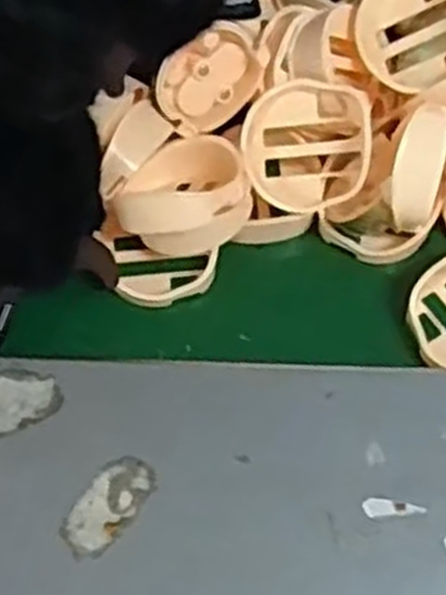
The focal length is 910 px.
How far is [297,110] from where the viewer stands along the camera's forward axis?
16.44 inches

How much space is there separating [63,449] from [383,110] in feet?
0.715

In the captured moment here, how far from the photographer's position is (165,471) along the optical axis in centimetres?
35.2

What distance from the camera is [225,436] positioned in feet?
1.181

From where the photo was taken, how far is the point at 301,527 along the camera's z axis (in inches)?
13.53

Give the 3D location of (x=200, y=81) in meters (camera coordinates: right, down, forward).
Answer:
(-0.010, -0.095, 0.415)

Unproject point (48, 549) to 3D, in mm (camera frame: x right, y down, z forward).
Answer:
(-66, 95, 339)

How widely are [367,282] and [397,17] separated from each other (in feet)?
0.399

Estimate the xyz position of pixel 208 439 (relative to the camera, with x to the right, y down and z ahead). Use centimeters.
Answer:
(-0.6, 5.6, 35.9)

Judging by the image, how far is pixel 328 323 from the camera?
1.397 feet

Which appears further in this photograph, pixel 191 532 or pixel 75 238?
pixel 75 238

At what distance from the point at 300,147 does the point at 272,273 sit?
0.059 metres

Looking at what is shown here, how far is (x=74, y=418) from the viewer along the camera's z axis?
364 mm

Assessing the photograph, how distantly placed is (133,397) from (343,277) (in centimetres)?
12.0

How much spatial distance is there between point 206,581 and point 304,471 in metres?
0.057

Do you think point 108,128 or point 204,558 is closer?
point 204,558

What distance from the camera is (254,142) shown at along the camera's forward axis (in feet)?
1.378

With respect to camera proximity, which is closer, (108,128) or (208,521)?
(208,521)

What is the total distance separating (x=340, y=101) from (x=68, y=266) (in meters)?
0.141

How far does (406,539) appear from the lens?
1.118 ft

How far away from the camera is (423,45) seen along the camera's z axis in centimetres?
42.6
